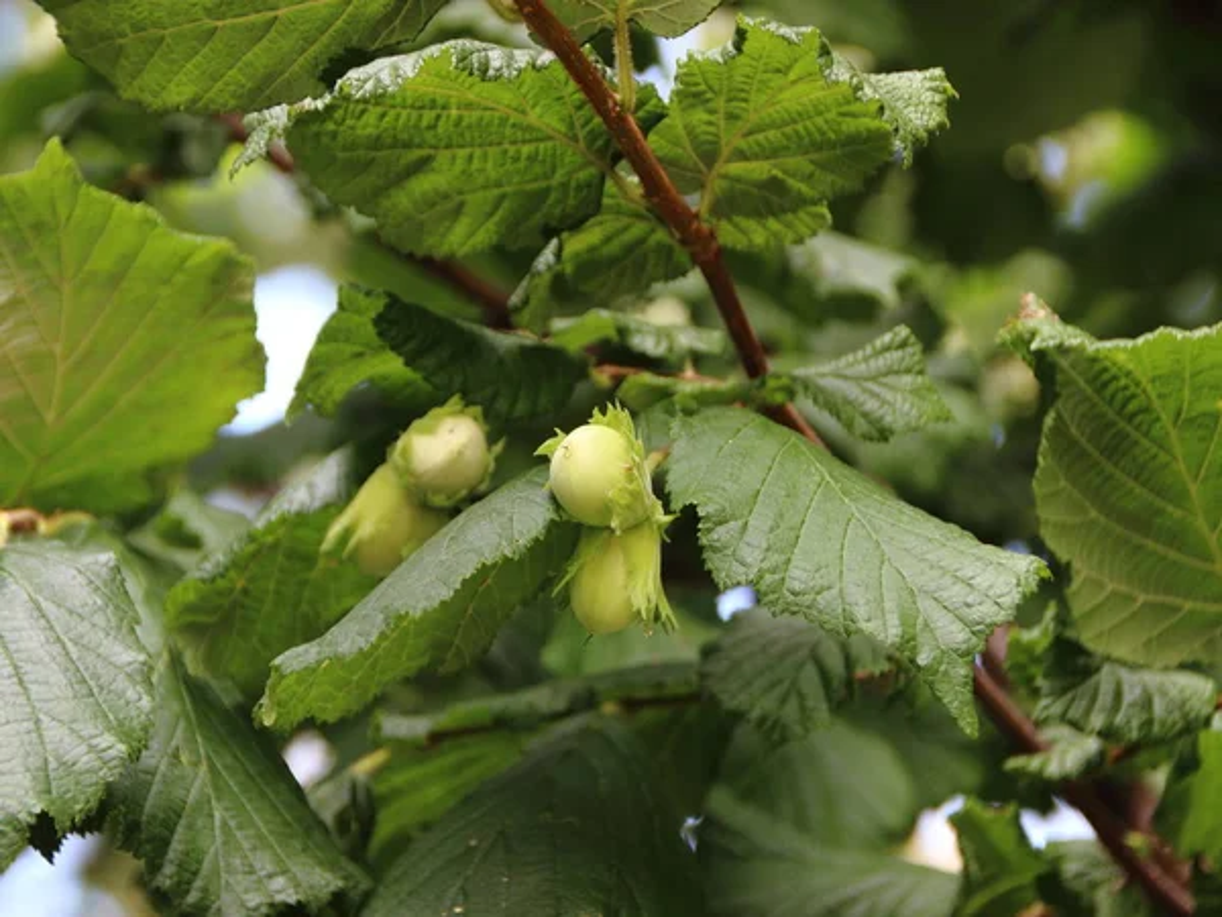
Operator: Give me the width of the green hazelnut @ (381, 524), please. I need it in centimeters.
Robot: 1.8cm.
Operator: Need depth of the green hazelnut @ (381, 524) from the camera. I need it in centimeters.
Robot: 45.9cm.
